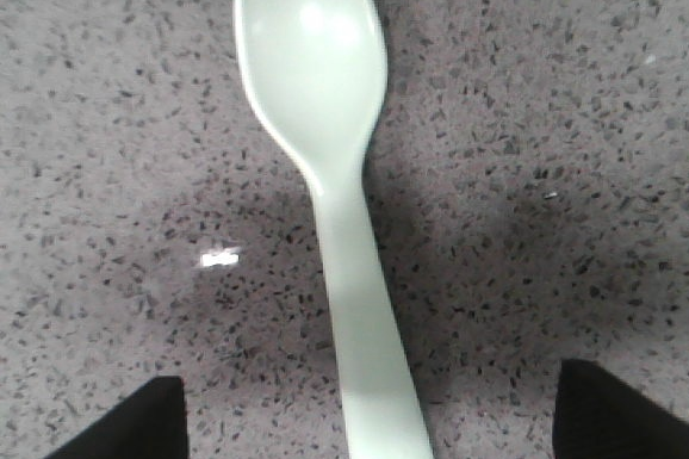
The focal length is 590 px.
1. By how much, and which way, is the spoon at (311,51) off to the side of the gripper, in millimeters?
12 left
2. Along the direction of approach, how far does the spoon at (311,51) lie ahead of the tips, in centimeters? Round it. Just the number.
4
